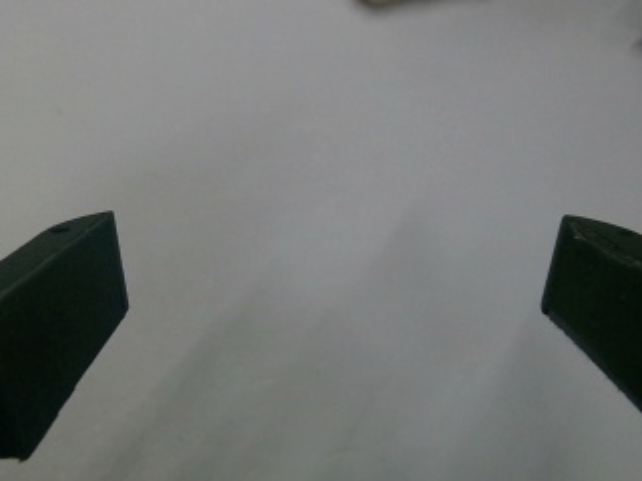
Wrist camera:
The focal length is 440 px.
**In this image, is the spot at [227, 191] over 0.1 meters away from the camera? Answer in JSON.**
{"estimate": true}

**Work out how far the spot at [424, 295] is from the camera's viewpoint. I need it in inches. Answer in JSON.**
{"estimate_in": 6}

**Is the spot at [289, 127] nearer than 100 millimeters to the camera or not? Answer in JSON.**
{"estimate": false}

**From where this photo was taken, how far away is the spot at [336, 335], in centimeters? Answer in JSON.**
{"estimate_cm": 14}

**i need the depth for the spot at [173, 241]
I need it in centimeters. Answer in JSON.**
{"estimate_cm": 15}

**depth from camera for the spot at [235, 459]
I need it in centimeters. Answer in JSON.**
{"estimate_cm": 12}

